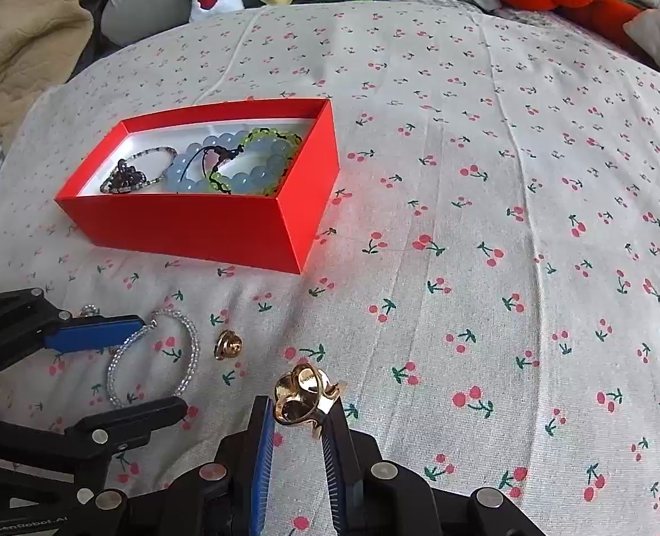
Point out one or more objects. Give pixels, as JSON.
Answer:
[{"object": "gold knot ring", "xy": [304, 393]}]

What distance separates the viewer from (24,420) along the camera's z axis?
14.0cm

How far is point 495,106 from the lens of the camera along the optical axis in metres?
0.27

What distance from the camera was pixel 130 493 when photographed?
11.6 centimetres

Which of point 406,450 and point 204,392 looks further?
point 204,392

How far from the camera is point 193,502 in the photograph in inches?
2.30

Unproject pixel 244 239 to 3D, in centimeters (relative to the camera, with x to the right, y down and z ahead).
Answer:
(-4.3, -1.5, 17.3)

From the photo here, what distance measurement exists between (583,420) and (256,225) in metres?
0.18

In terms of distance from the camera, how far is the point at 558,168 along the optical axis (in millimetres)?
211

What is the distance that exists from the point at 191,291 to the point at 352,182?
0.12m

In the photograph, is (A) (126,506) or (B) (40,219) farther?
(B) (40,219)

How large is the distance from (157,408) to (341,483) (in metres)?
0.10

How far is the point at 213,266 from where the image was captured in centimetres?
19.4

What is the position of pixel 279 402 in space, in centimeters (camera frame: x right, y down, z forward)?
(-1.8, 4.9, 11.9)

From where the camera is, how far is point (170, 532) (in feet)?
0.16

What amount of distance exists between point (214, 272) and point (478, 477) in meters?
0.17

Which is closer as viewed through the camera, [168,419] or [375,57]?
[168,419]

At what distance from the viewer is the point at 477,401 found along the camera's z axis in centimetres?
13.1
